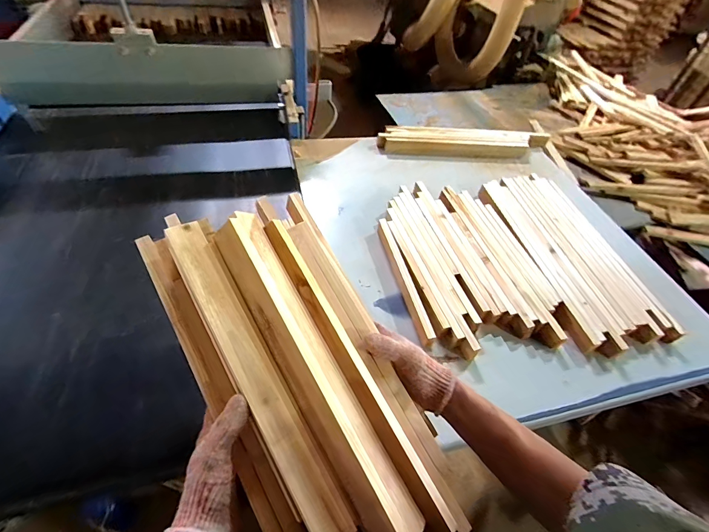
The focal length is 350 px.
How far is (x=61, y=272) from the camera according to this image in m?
0.700

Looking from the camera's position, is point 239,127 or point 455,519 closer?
point 455,519

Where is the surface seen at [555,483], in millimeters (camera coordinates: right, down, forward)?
(227, 246, 392)

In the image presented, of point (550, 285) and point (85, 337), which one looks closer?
point (85, 337)

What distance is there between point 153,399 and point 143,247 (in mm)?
329

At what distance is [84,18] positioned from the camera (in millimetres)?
1435

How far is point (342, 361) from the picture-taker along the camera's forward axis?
417 mm

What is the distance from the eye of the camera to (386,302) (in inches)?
28.31

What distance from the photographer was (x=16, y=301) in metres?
0.651

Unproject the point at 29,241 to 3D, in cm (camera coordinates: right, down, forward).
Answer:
(-69.4, -5.2, 74.1)

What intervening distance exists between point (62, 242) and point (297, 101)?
78.5 cm

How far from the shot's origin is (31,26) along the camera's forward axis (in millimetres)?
1369

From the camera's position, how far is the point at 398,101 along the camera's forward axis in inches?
70.77

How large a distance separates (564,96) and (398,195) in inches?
66.01

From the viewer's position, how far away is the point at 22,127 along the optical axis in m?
0.991

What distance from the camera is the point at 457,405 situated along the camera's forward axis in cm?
44.7

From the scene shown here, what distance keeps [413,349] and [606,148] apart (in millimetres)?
1654

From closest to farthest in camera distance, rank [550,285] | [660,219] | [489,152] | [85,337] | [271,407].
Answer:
[271,407], [85,337], [550,285], [489,152], [660,219]

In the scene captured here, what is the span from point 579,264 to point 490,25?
1714 mm

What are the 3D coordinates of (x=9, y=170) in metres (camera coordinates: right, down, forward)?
(-0.872, -0.243, 0.878)

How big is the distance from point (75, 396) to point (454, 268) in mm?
735

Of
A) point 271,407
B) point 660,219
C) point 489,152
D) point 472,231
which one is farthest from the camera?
point 660,219
